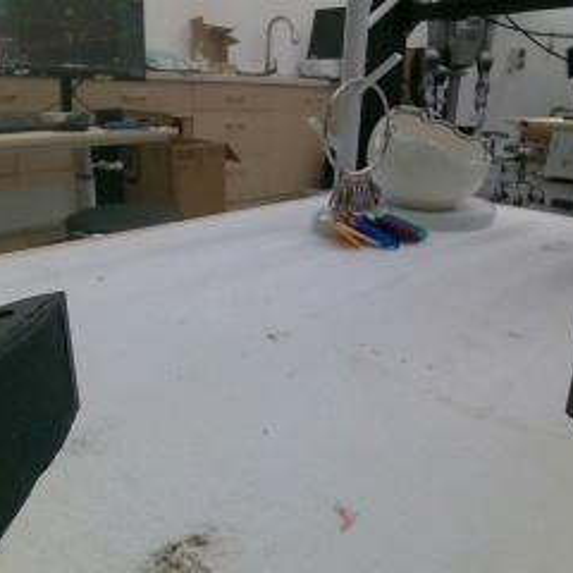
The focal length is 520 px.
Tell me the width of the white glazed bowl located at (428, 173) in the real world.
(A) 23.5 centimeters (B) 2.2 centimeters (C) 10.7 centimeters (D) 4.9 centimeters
(C) 10.7 centimeters

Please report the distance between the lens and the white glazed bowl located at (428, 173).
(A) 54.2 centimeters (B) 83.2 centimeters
(A) 54.2 centimeters

